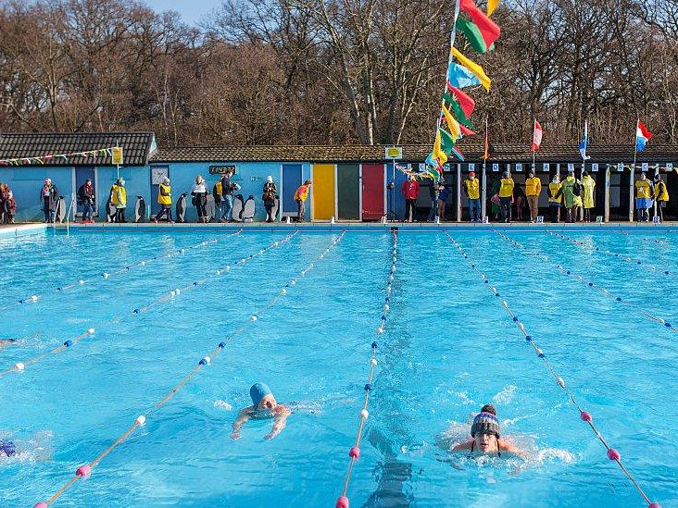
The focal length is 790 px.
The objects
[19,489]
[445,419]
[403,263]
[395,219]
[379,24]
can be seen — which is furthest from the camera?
[379,24]

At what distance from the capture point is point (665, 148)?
81.1 ft

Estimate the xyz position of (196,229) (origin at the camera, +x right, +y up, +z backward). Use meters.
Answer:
(-4.07, 0.72, -22.79)

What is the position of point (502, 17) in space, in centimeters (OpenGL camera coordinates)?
(681, 988, -3270)

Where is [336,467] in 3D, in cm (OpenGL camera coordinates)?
(-2, -145, -537)

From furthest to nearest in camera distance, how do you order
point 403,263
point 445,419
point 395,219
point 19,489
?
point 395,219
point 403,263
point 445,419
point 19,489

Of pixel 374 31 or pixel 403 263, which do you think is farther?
pixel 374 31

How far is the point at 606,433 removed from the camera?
234 inches

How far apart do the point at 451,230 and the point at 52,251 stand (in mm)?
10390

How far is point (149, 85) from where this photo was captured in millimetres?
37959

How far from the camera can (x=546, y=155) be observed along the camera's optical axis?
24275mm

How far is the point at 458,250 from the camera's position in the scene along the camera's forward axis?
57.0 feet

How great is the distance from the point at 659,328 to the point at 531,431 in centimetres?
399

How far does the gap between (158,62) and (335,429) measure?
3481 cm

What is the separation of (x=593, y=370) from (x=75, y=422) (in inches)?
184

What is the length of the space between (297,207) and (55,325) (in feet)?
49.7

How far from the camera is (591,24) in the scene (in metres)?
34.6

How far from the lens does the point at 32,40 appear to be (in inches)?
1362

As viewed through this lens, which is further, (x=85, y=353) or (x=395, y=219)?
(x=395, y=219)

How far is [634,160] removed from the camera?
2328cm

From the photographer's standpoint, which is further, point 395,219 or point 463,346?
point 395,219

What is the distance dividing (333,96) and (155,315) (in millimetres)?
28094

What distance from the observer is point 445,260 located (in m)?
15.6
